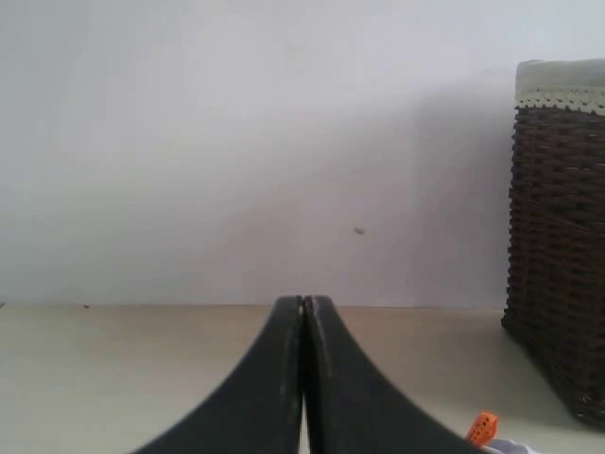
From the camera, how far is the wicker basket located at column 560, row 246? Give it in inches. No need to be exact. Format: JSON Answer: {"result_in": 20}
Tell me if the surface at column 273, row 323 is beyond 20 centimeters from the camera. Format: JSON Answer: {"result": false}
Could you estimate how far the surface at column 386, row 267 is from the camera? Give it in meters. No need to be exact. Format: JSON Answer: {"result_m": 0.70}
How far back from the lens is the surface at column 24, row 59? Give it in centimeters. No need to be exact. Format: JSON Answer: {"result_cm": 62}
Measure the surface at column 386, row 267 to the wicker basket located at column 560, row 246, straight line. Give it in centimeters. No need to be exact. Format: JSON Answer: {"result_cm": 25}
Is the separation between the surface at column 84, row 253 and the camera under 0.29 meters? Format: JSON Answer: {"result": false}
